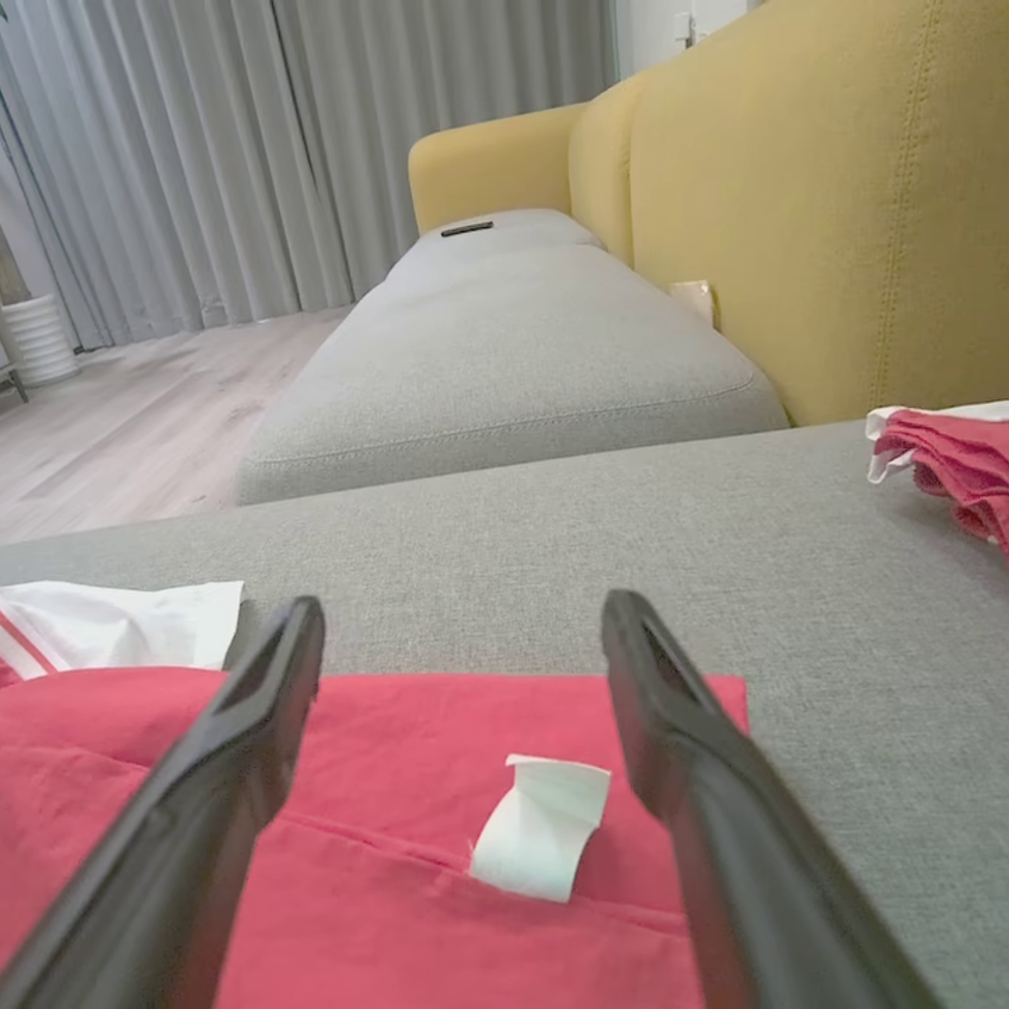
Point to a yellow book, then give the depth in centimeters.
This photo doesn't show any yellow book.
For a two-finger grasp, how wide is the label, in centimeters?
2.4 centimetres.
